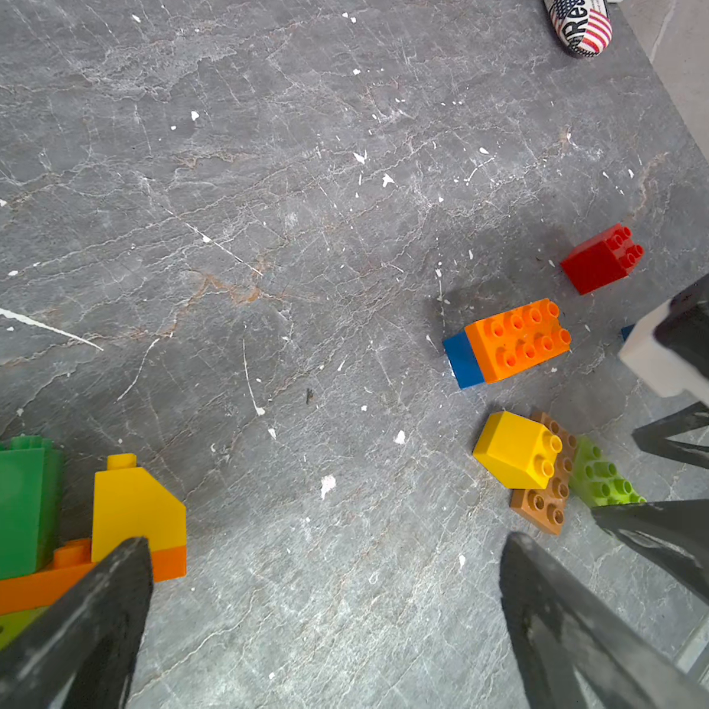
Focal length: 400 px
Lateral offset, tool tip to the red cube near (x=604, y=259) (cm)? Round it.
Measured sideways from the fingers, the position of the red cube near (x=604, y=259) is 21cm to the right.
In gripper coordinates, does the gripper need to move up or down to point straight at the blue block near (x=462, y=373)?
In the gripper's frame, the vertical direction toward the blue block near (x=462, y=373) is down.
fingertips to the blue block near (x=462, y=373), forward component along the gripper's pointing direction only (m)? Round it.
Along the tool axis, the blue block near (x=462, y=373) sits beyond the tool tip by 0.15m.
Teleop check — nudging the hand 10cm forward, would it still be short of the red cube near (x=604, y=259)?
Yes.
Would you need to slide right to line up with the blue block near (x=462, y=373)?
Yes.
